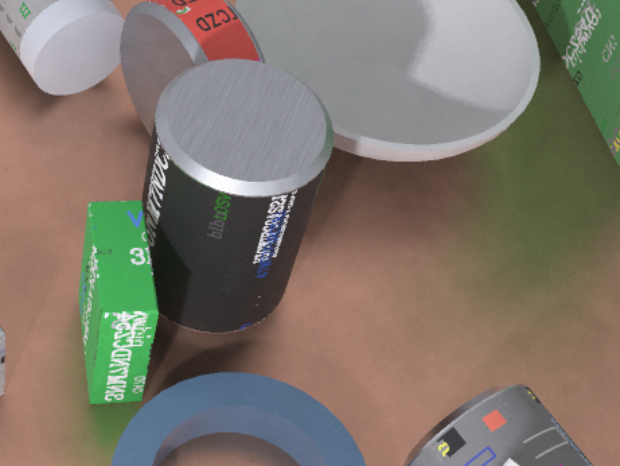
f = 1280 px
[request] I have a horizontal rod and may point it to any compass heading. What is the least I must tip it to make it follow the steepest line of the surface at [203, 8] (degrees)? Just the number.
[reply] 5
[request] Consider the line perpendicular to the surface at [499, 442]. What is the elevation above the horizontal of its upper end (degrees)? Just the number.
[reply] 74
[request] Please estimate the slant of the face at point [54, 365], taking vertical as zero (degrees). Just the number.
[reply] 90
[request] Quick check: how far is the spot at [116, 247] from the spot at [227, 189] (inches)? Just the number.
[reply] 2.1
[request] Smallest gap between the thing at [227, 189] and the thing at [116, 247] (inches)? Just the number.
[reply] 0.2
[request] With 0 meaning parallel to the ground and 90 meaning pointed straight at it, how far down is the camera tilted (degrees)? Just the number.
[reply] 51
